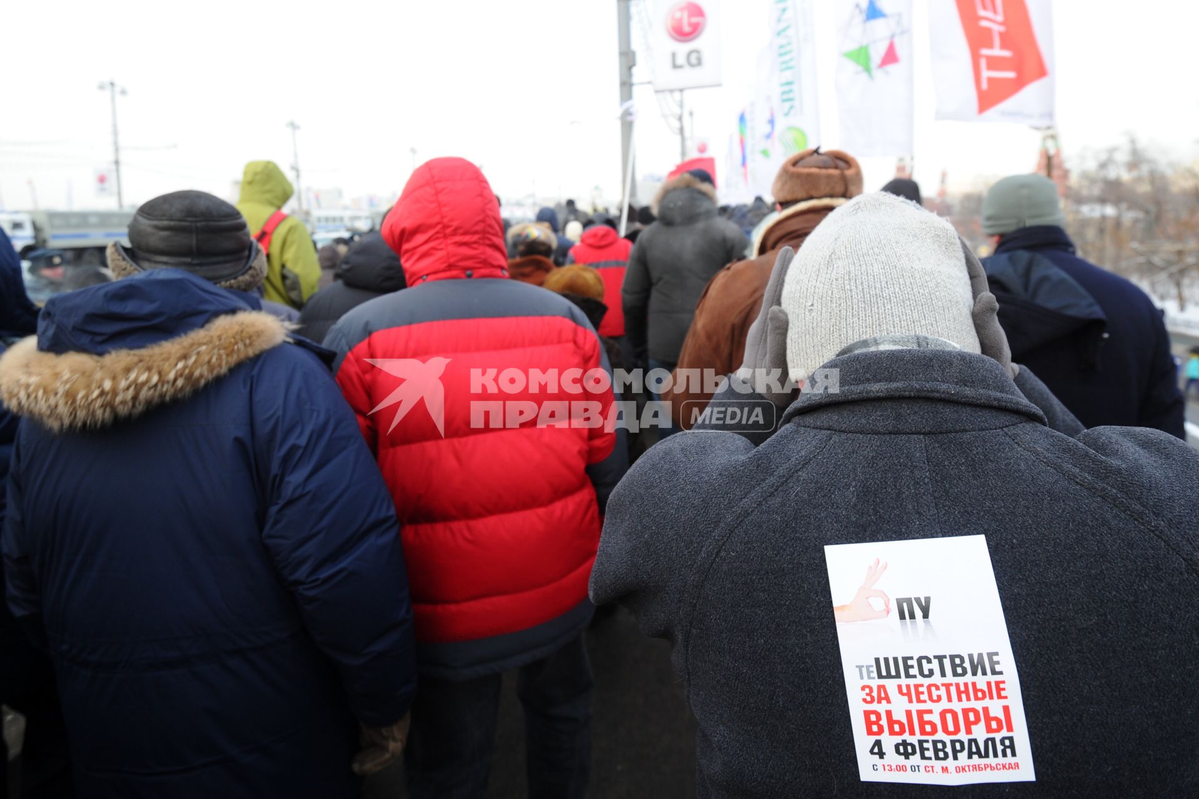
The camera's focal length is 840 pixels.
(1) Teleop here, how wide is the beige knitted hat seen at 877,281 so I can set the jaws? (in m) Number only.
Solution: 0.20
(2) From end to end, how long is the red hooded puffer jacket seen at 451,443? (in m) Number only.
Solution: 0.87
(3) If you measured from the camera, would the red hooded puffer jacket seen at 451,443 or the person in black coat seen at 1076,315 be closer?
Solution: red hooded puffer jacket
